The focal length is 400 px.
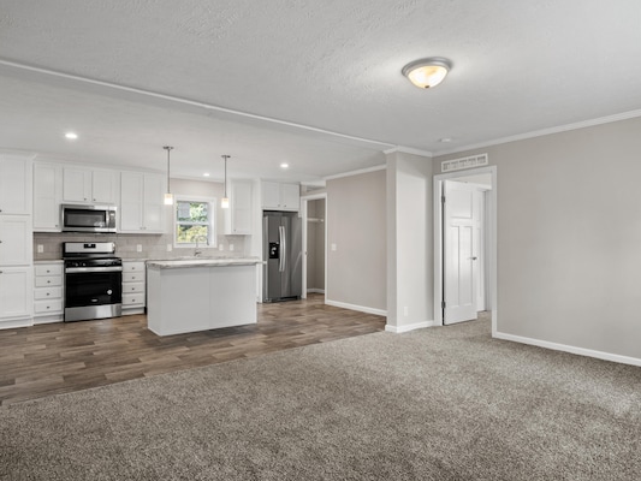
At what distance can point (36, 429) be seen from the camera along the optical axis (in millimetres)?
2504

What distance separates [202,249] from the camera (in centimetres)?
767

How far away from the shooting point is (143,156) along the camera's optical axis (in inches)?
225

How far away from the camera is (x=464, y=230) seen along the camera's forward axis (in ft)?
19.8

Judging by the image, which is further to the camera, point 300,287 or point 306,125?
point 300,287

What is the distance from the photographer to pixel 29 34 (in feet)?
7.58

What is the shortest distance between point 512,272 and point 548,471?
2.98m

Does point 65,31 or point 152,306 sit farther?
point 152,306

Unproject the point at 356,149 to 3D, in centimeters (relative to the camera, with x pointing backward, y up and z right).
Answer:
(-540, 121, 47)

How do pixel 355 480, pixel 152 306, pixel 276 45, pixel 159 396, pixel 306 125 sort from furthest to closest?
pixel 152 306, pixel 306 125, pixel 159 396, pixel 276 45, pixel 355 480

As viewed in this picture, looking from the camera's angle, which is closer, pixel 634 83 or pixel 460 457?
pixel 460 457

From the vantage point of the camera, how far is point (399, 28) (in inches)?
91.5

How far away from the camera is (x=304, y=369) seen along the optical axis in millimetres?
3750

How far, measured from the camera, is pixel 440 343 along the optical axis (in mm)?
4749

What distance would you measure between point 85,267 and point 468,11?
236 inches

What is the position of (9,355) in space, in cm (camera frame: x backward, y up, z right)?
(-414, -121, -327)

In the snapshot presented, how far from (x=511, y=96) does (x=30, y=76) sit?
3.74 meters

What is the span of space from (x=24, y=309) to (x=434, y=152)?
19.9 ft

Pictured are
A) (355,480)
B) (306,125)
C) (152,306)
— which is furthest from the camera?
(152,306)

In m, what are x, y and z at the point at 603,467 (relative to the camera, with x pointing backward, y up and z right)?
(-2.21, -1.20, 1.49)

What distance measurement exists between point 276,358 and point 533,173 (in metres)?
3.49

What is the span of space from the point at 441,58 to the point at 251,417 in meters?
2.73

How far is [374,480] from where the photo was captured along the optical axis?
6.69 feet
